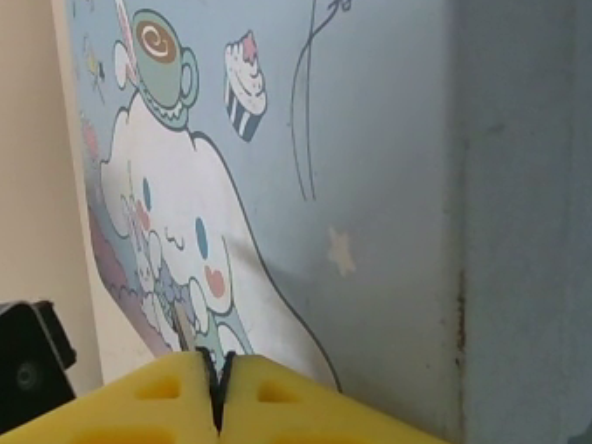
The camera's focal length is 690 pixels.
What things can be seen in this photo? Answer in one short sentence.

A light-blue surface printed with a white cartoon character, a cup and a cupcake, plus yellow gripper fingers, a black object at the left edge and a pale background.

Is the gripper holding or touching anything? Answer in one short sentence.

Nothing is clearly held in the gripper, though its fingers are close to the light-blue printed surface.

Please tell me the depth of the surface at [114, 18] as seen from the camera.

~141 millimeters

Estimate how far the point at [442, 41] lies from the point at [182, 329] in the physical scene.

~100 millimeters

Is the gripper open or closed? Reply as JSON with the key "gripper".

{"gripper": "closed"}

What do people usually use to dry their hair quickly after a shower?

A hair dryer

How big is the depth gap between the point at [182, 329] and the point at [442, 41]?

~84 millimeters

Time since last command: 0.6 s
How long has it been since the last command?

0.6 seconds

